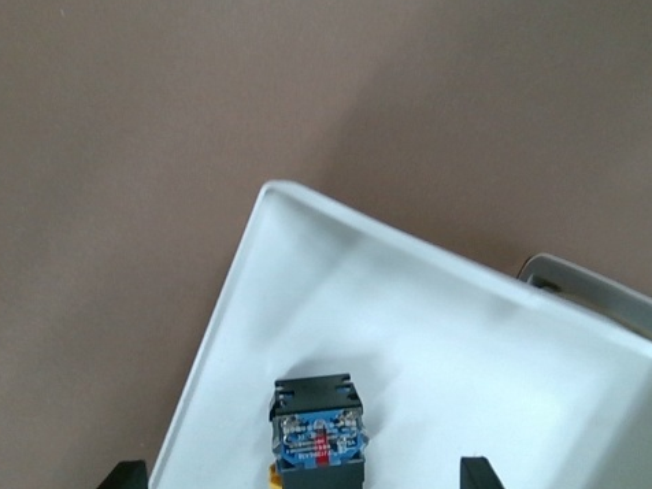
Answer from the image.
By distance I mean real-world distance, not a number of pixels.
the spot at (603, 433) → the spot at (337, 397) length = 5.3 in
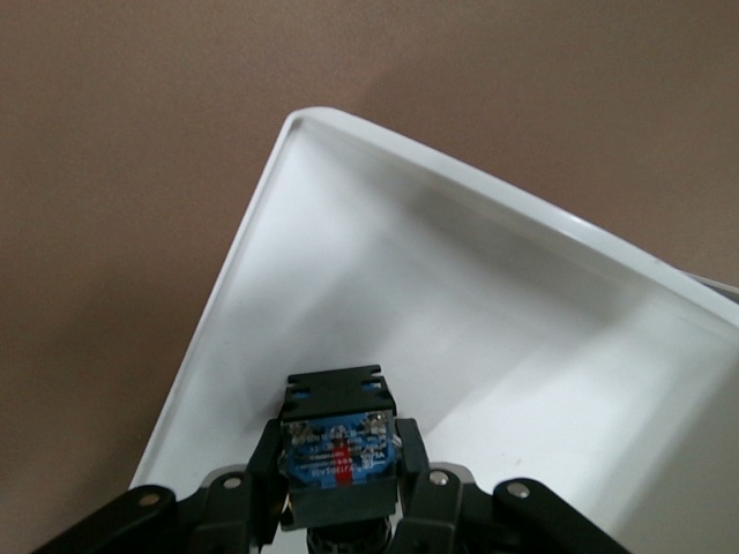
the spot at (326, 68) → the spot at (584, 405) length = 7.0 in
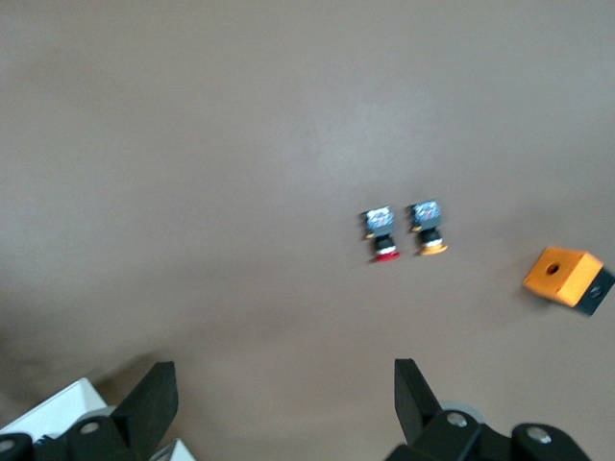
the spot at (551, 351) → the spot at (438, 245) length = 11.2 in
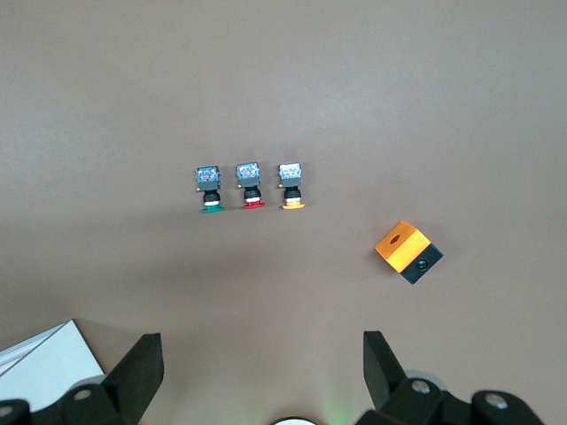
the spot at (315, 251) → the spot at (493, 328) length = 15.3 in
